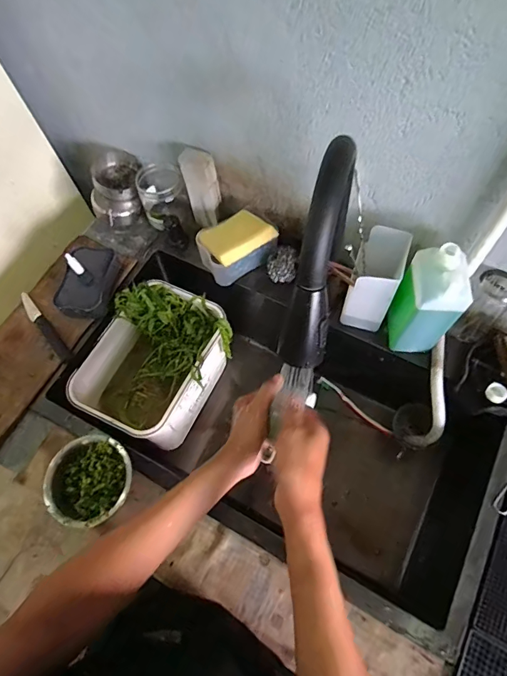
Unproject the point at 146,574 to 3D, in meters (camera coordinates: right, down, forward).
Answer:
(-0.119, 0.263, 0.462)

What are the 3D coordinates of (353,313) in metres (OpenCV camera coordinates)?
(0.162, -0.040, 0.674)

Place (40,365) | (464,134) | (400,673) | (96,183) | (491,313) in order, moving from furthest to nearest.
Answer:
(96,183)
(40,365)
(491,313)
(400,673)
(464,134)

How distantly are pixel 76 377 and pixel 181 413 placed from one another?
19.6 cm

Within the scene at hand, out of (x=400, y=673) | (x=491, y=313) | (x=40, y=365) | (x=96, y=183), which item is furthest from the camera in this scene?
(x=96, y=183)

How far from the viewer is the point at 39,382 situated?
28.36 inches

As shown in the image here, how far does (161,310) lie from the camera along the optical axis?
0.787m

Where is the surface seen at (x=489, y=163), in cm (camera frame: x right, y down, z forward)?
(28.0, -20.7, 49.2)

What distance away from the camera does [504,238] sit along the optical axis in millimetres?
572

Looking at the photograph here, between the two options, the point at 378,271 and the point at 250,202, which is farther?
the point at 250,202

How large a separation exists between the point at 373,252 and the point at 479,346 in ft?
0.788

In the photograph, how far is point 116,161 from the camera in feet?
2.719

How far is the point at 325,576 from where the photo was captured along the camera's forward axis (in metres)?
0.409

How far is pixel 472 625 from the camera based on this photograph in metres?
0.554

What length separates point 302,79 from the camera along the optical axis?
1.704 feet

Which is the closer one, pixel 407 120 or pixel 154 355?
pixel 407 120

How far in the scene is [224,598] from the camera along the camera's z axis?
574 millimetres

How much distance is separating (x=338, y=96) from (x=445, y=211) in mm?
213

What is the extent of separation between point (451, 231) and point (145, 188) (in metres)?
0.569

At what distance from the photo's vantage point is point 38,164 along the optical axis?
845 mm

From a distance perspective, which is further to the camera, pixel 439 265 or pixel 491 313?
pixel 491 313

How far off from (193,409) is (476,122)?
0.652 m

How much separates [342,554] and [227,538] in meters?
0.322
